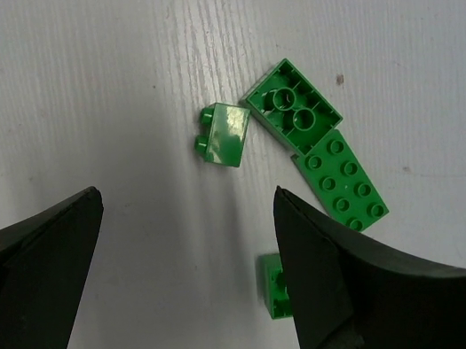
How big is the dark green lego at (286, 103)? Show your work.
Real span ≈ 4.7 cm
Edge pixels: (263, 80), (322, 138)
Span in the image = √((322 - 263)² + (138 - 80)²) = 83 px
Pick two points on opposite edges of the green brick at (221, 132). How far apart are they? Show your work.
Real span ≈ 3.1 cm
Edge pixels: (215, 162), (227, 105)
Span in the image = √((227 - 215)² + (162 - 105)²) = 58 px
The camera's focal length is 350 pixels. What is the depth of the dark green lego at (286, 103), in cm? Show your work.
Depth = focal length · real span / span in the image = 350 · 4.7 / 83 = 19.8 cm
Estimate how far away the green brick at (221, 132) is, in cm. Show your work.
Depth = focal length · real span / span in the image = 350 · 3.1 / 58 = 18.7 cm
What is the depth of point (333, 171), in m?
0.210
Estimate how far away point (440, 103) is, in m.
0.221
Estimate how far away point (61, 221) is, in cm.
10.6
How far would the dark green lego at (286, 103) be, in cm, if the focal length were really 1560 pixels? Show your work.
Depth = focal length · real span / span in the image = 1560 · 4.7 / 83 = 88.3 cm
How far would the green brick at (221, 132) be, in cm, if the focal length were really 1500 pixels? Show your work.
Depth = focal length · real span / span in the image = 1500 · 3.1 / 58 = 80.2 cm
